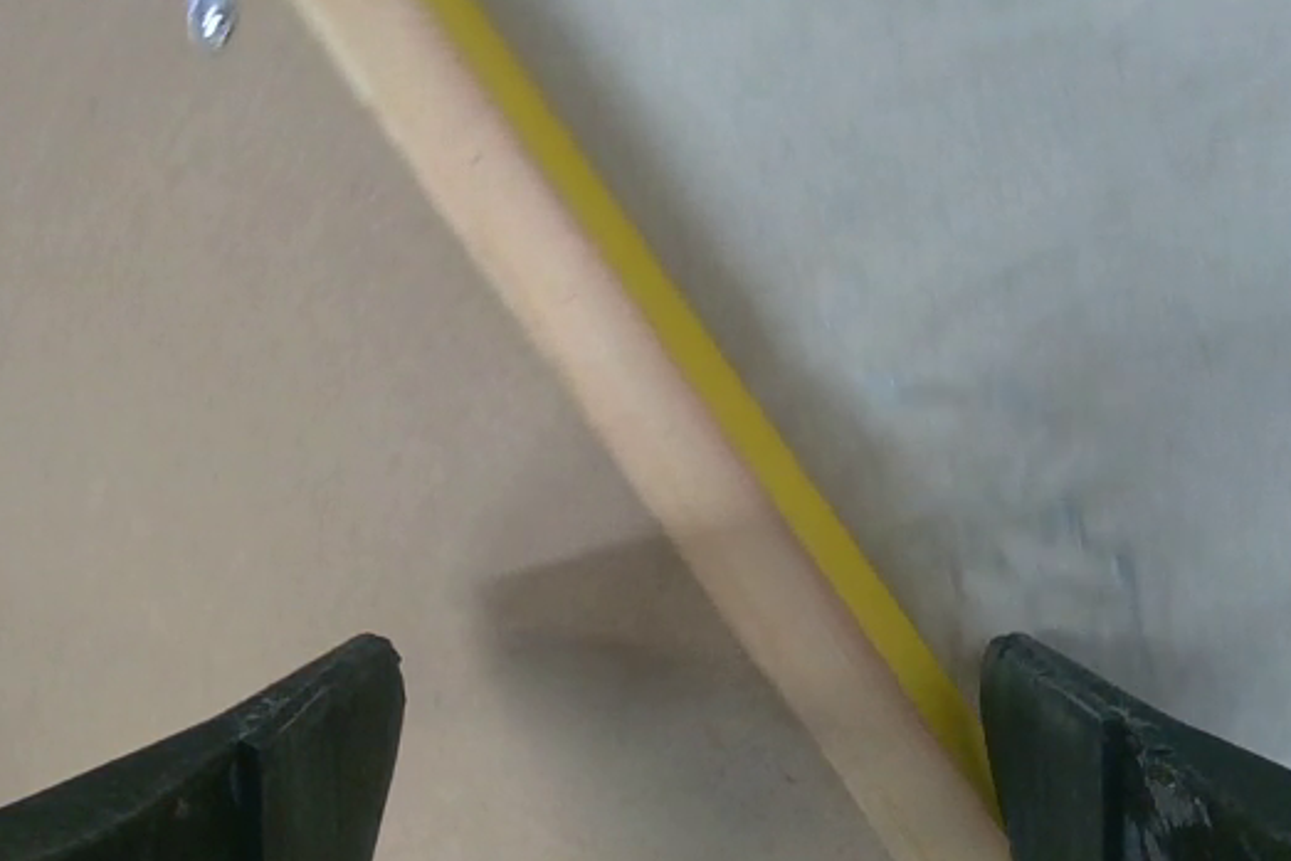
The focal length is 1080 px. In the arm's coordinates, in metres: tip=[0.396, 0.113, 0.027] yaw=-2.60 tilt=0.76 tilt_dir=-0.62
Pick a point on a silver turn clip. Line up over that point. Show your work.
Silver turn clip: at (213, 25)
Going straight down, the gripper lands at: (716, 637)
Offset right in the image ≈ -0.079 m
Offset up in the image ≈ 0.090 m
Image right, in the arm's axes = (cos(yaw), sin(yaw)) = (cos(-2.60), sin(-2.60)) = (-0.857, -0.516)
Image up, in the arm's axes = (-sin(yaw), cos(yaw)) = (0.516, -0.857)
Move = offset right × image right + offset up × image up = -0.079 × (-0.857, -0.516) + 0.090 × (0.516, -0.857) = (0.114, -0.036) m
Goal = tip + move = (0.396, 0.113) + (0.114, -0.036) = (0.510, 0.077) m
Distance to move = √(0.114² + (-0.036)²) = 0.120 m
Already lined up (within 0.02 m)? 0.120 ≥ 0.02, so no
